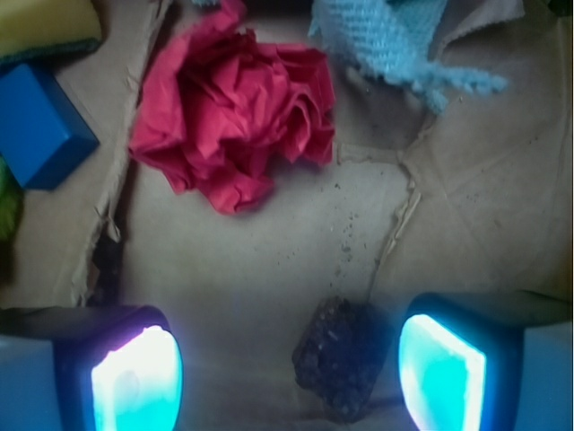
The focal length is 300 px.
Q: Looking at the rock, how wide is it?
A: 29 mm
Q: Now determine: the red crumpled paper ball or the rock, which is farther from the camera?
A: the rock
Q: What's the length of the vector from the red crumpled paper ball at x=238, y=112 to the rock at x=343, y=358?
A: 83 mm
